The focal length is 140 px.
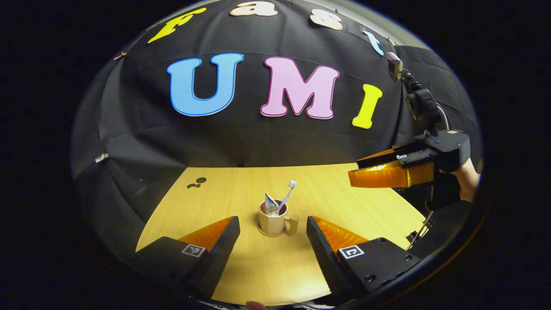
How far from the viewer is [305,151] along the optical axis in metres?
0.666

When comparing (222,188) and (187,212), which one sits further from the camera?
(222,188)

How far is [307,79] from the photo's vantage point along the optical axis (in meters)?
0.467

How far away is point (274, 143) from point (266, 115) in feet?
0.506

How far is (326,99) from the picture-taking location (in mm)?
522

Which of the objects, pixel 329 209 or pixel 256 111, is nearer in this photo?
pixel 329 209

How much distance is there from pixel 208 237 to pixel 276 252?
27.4 centimetres

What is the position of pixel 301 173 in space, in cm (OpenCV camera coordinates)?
(13.3, 9.1, 65.8)

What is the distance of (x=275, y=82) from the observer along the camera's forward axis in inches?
18.04

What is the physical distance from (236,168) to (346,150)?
1.961ft

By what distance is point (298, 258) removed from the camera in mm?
250

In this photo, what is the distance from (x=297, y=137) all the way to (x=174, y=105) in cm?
55.8

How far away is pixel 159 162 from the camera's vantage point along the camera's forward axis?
49.2 cm

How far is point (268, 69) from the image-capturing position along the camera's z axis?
0.428m

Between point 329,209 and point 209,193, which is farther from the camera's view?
point 209,193

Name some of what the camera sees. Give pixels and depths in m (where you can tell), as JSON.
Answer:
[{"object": "round coaster", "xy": [263, 233], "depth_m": 0.328}, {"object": "toothbrush", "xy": [287, 194]}, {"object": "toothpaste", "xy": [270, 205], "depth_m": 0.261}]

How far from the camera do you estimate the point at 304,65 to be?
43.4 centimetres

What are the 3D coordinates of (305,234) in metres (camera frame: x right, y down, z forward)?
(0.087, 0.248, 0.330)
